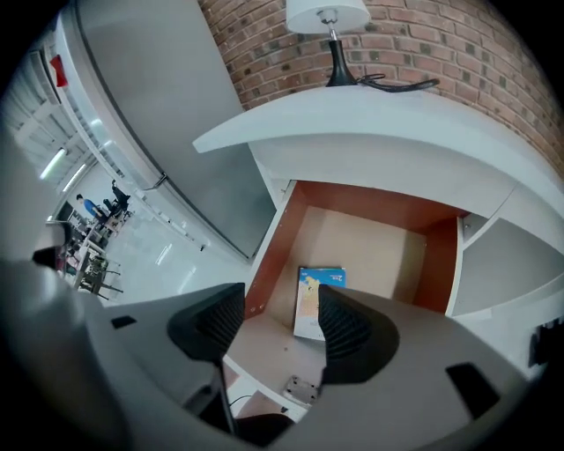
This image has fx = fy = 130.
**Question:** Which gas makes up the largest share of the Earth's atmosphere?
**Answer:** Nitrogen gas

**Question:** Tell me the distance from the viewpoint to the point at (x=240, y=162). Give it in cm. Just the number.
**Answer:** 62.1

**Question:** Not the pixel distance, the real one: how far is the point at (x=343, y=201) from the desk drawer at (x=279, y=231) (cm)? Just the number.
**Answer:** 13.8

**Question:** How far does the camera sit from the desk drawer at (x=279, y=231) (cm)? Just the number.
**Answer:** 23.7

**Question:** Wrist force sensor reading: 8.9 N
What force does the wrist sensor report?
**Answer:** The wrist sensor reports a force of 8.9 N.

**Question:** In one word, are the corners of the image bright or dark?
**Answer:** Dark

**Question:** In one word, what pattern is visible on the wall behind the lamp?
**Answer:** Brick

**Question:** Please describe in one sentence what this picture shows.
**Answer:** A gripper is positioned over an open drawer containing a blue and white box-like item, beneath a white surface with a lamp on it, with a brick-patterned wall behind and a bright room with people to the left.

